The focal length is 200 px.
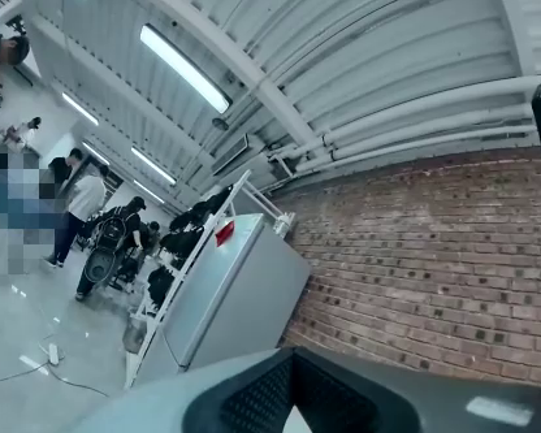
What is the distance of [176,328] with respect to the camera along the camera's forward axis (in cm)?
93.0

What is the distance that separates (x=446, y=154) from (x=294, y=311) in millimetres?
1629

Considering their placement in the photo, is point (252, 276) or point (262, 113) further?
point (262, 113)

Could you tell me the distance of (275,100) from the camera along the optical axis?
6.095ft

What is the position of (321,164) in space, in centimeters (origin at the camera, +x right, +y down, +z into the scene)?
(48.9, -51.4, 187.1)

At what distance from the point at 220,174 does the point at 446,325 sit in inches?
134.59

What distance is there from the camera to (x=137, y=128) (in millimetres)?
3742

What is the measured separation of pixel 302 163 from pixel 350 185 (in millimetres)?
676

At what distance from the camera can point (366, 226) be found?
1.283m

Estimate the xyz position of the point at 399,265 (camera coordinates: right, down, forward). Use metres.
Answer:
(0.710, 0.253, 0.918)

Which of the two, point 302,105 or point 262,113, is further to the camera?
point 262,113

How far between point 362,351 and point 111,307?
10.629 feet

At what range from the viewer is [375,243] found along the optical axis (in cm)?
113.4

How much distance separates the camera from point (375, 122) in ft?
4.229

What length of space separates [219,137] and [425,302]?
3225 mm

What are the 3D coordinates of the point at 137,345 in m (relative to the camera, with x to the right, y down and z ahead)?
(-1.207, 1.065, 1.325)

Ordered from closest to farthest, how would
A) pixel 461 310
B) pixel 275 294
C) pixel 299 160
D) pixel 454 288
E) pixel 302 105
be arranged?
pixel 461 310
pixel 454 288
pixel 275 294
pixel 302 105
pixel 299 160

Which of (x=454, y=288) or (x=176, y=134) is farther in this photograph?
(x=176, y=134)

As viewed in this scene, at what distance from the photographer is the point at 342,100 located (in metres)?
1.690

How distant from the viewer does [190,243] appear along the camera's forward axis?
140.9 cm

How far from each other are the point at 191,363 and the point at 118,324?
202.9 cm

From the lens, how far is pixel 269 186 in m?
2.730

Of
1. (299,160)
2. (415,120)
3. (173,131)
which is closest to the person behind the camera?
(415,120)
